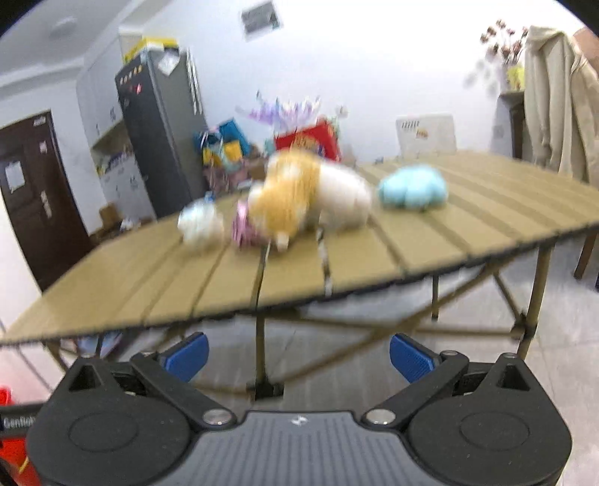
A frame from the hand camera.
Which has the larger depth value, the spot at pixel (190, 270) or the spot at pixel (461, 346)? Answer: the spot at pixel (461, 346)
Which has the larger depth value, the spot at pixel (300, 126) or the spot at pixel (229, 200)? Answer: the spot at pixel (300, 126)
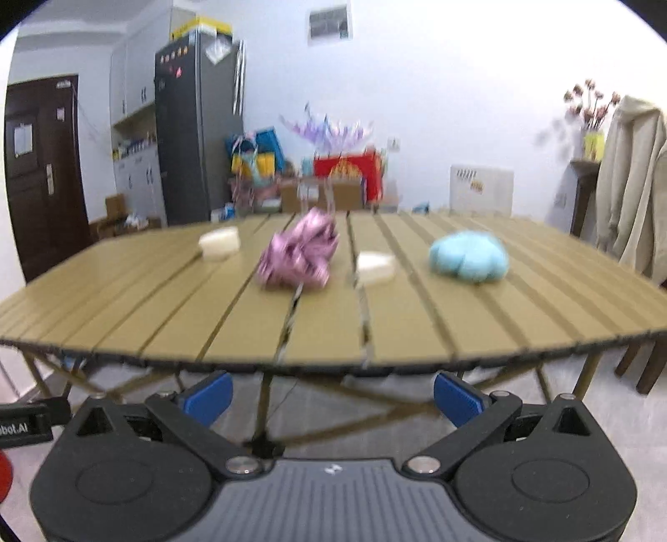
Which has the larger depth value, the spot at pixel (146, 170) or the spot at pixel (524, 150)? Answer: the spot at pixel (146, 170)
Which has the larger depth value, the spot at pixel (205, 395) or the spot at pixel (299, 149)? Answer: the spot at pixel (299, 149)
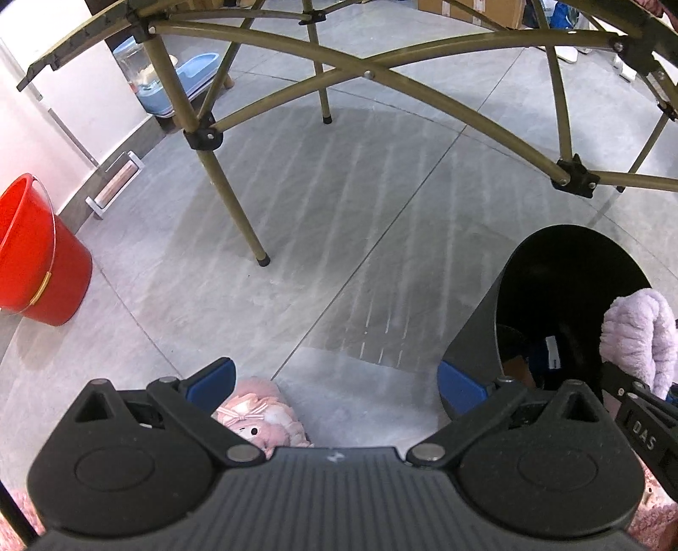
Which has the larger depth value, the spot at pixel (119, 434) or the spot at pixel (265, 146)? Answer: the spot at pixel (265, 146)
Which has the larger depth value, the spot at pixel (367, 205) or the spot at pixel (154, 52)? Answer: the spot at pixel (367, 205)
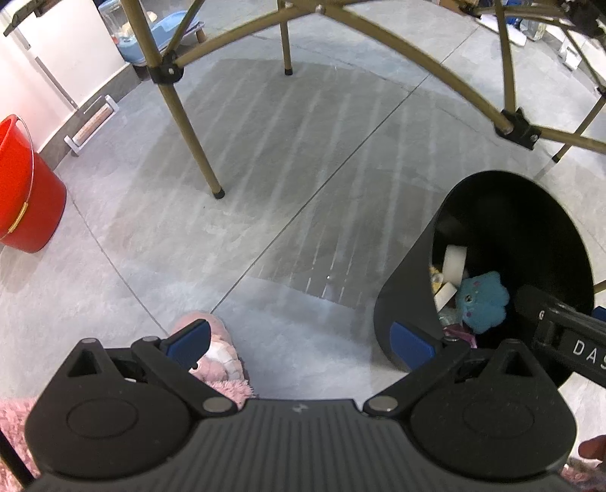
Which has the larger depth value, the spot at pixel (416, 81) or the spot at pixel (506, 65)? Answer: the spot at pixel (416, 81)
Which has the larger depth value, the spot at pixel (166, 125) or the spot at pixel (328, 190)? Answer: the spot at pixel (166, 125)
